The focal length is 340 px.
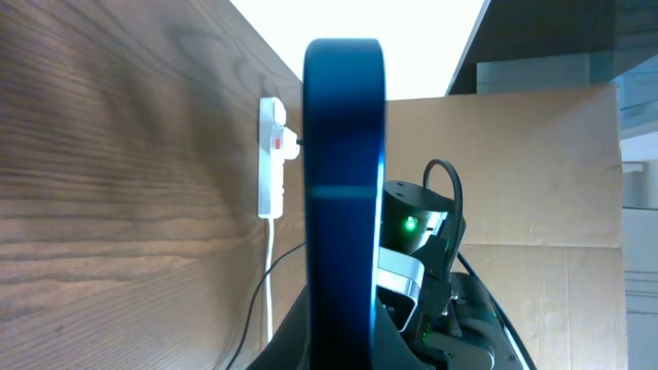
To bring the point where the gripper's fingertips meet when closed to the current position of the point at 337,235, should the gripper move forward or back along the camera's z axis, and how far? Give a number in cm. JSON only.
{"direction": "back", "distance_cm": 4.2}

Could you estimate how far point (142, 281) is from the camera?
0.31 meters

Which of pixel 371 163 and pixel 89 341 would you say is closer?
pixel 371 163

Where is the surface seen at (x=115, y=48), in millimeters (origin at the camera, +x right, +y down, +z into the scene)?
(-182, -115, 278)

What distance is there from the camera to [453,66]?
77.9cm

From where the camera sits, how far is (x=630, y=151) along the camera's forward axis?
232.9 cm

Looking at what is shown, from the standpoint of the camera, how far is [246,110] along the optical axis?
52.4cm

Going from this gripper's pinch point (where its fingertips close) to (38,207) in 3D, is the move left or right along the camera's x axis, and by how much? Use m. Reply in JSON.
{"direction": "left", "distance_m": 0.193}

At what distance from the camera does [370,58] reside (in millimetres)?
50

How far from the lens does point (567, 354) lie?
85.8 cm

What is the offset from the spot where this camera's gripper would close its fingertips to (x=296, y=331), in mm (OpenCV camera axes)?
(-6, -4, -27)

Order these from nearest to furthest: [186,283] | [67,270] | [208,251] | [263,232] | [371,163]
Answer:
[371,163], [67,270], [186,283], [208,251], [263,232]

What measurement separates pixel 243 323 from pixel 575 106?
0.95 meters

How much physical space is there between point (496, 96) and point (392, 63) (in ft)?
1.19

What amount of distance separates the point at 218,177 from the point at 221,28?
20.3 centimetres

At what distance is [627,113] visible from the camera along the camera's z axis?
2183 millimetres

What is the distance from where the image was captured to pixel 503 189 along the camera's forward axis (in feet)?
2.96

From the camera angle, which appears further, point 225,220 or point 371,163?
point 225,220

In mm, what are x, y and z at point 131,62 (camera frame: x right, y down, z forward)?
(-179, -110, 296)

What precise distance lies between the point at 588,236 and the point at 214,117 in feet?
3.09

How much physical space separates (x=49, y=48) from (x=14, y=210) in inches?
4.37

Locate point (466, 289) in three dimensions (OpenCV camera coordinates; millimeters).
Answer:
(118, 91, 291)

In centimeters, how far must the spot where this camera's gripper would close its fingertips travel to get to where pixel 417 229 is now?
16.8

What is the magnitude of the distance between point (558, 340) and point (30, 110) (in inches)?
44.03

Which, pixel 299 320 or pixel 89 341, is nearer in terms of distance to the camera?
pixel 299 320

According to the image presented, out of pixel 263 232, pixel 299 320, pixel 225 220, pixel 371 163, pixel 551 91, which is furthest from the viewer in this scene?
pixel 551 91

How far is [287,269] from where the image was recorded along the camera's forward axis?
0.71 metres
